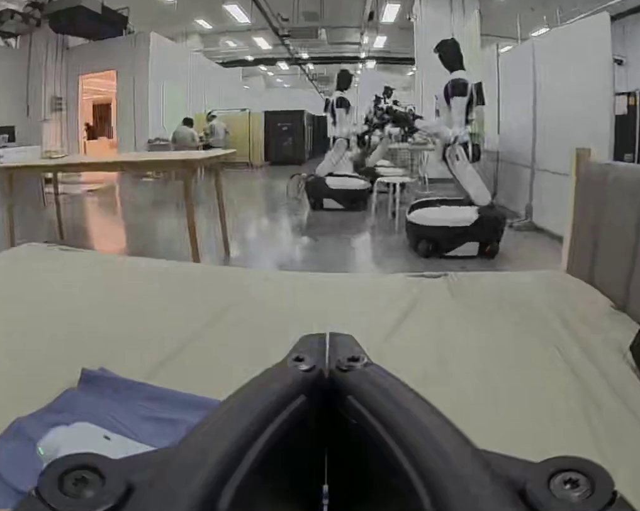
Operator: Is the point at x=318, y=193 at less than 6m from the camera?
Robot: yes
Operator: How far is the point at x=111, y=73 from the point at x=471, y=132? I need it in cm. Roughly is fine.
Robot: around 753cm
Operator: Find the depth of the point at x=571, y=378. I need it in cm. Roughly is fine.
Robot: around 50cm
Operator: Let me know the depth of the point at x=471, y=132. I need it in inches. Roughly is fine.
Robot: around 95in
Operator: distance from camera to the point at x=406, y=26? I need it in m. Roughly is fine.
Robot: around 7.03m
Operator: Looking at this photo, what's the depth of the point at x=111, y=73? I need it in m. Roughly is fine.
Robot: around 6.23m
